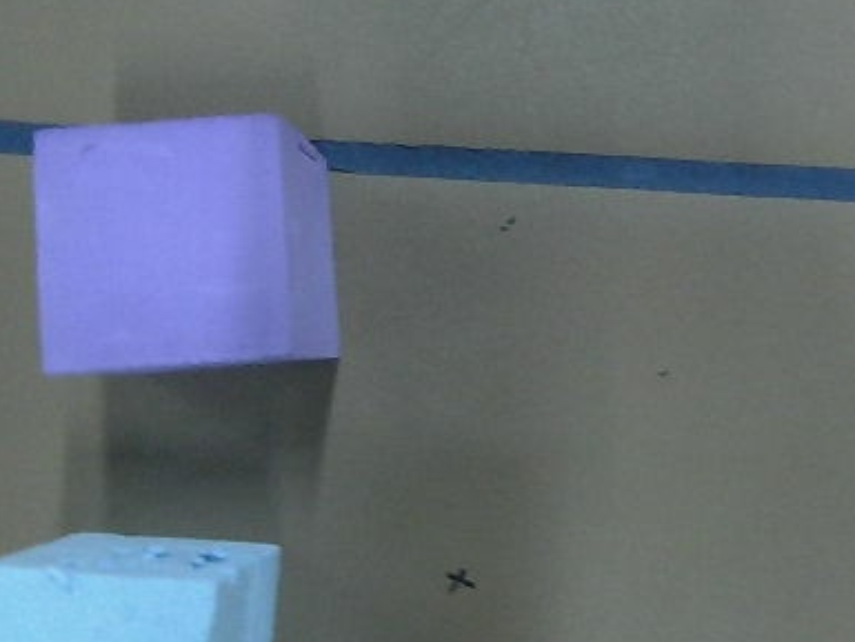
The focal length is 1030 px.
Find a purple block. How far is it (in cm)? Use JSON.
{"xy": [183, 227], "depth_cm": 24.6}
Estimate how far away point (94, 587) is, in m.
0.235
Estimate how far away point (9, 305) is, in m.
0.304
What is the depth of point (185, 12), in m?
0.311
